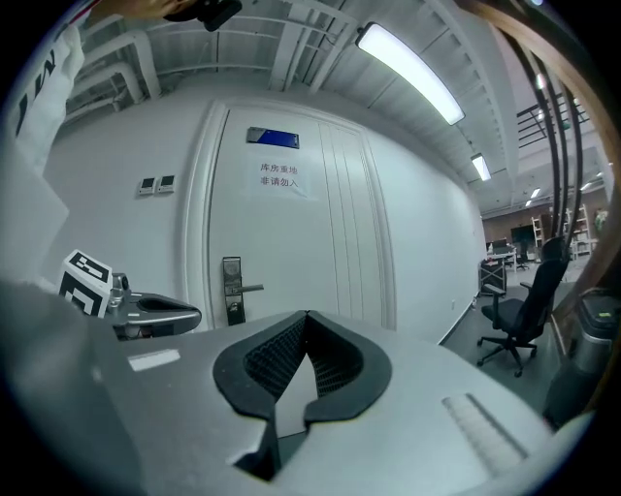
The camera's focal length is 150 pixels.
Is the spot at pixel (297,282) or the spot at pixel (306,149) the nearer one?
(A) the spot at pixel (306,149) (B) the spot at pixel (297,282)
B
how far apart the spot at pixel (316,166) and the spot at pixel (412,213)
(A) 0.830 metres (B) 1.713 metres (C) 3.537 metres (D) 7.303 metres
A
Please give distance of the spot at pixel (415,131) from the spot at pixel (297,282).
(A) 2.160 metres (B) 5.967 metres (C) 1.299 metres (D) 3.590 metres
A
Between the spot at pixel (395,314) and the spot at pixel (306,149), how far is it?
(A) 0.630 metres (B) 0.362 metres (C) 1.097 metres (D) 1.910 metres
C
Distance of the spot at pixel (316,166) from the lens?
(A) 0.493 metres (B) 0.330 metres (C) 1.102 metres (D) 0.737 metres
D
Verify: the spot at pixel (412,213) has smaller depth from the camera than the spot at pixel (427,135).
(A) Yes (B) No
A
